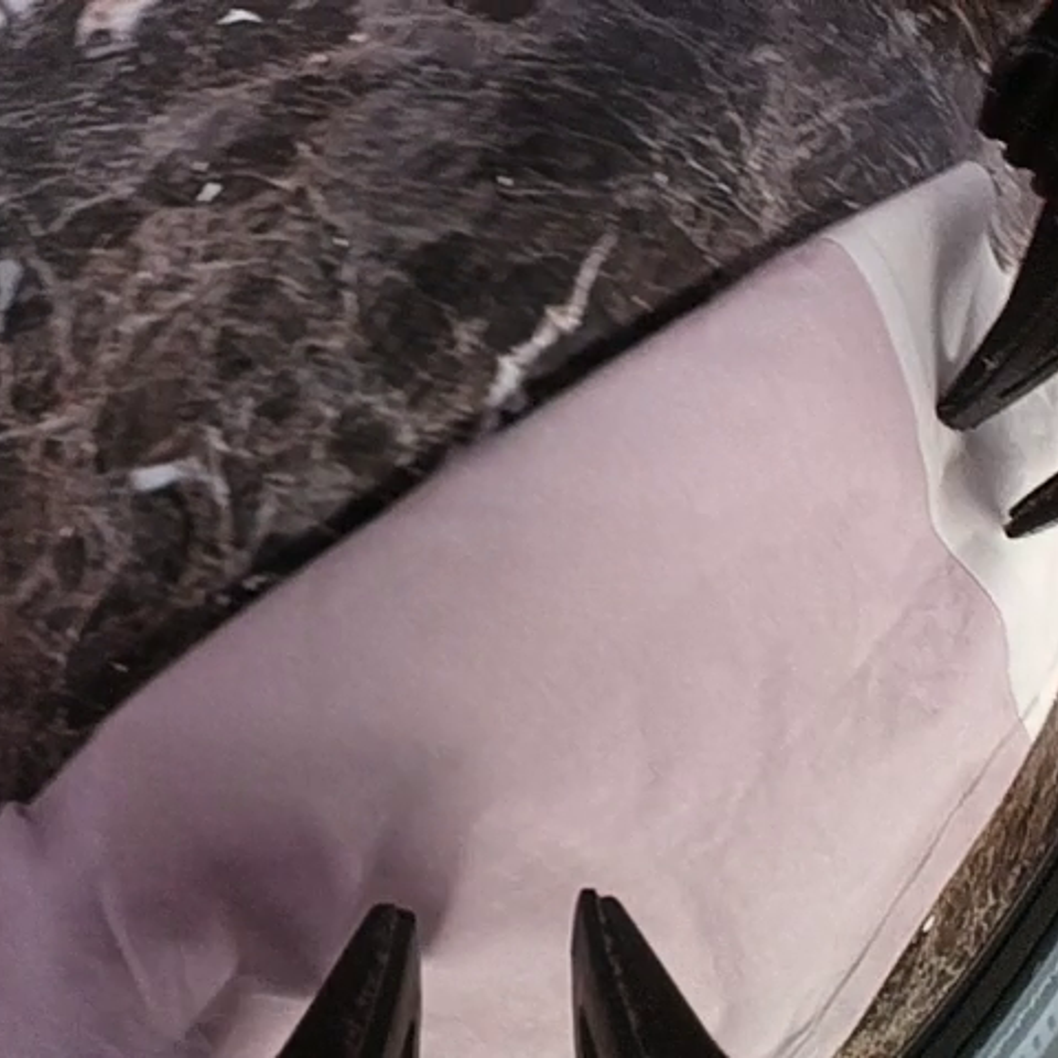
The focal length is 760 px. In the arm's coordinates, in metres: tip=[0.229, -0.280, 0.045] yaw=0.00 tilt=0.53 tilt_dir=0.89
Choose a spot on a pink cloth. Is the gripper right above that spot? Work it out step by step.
Pink cloth: at (671, 655)
Spot straight below the gripper: (444, 861)
Offset right in the image ≈ 0.043 m
Offset up in the image ≈ 0.031 m
Image right, in the arm's axes = (cos(yaw), sin(yaw)) = (cos(0.00), sin(0.00)) = (1.000, 0.000)
Image up, in the arm's axes = (-sin(yaw), cos(yaw)) = (0.000, 1.000)
Move = offset right * image right + offset up * image up = 0.043 * (1.000, 0.000) + 0.031 * (0.000, 1.000) = (0.043, 0.031) m
Goal = tip + move = (0.229, -0.280) + (0.043, 0.031) = (0.272, -0.249) m
Length of the move = sqrt(0.043^2 + 0.031^2) = 0.053 m
Lined up (within 0.02 m)? 0.053 >= 0.02, so no
